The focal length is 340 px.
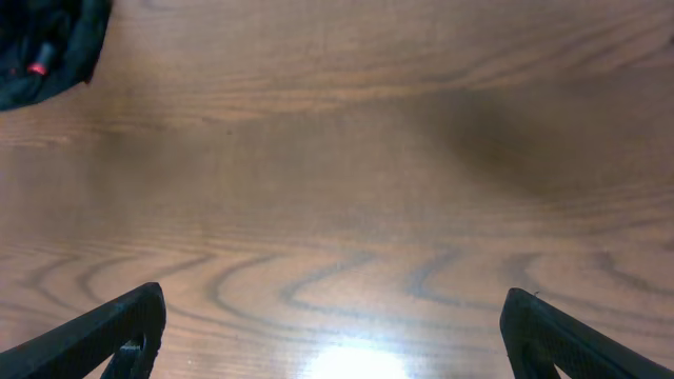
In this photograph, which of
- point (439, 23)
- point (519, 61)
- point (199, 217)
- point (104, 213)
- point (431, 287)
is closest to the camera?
point (431, 287)

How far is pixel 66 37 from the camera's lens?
0.554 metres

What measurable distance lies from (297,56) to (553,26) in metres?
0.301

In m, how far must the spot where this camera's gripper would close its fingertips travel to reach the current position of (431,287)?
0.272

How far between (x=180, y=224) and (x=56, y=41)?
38.5 centimetres

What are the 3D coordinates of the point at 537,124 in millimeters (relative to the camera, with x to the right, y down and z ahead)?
(210, -65, 349)

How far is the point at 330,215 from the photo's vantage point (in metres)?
0.390

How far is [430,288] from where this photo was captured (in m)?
0.341

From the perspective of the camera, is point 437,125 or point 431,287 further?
point 437,125

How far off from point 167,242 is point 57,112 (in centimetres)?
34.6

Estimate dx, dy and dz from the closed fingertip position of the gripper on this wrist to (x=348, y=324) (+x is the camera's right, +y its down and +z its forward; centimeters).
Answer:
(1.5, 10.8, 26.0)

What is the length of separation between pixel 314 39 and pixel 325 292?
1.062 feet

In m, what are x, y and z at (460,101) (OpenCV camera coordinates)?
(0.141, -0.096, 0.378)

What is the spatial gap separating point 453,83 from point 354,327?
28.8 cm

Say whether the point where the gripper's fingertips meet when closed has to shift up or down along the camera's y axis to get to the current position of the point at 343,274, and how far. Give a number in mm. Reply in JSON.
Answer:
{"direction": "down", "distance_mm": 58}

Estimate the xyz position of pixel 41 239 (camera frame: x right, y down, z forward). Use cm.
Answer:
(-44.2, 7.8, 51.1)

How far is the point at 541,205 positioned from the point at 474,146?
8.7cm

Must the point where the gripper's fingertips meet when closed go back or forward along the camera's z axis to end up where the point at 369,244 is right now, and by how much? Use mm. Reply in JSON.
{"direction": "forward", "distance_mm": 274}

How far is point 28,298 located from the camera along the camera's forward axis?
489 millimetres

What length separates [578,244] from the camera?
0.313m

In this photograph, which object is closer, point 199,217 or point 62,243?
point 199,217

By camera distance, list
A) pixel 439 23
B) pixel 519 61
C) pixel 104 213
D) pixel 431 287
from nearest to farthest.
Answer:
1. pixel 431 287
2. pixel 519 61
3. pixel 439 23
4. pixel 104 213

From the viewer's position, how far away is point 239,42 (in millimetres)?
493

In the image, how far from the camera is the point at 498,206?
341 mm

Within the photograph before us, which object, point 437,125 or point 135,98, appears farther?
point 135,98

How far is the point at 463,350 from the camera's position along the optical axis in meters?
0.319

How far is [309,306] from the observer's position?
1.217 ft
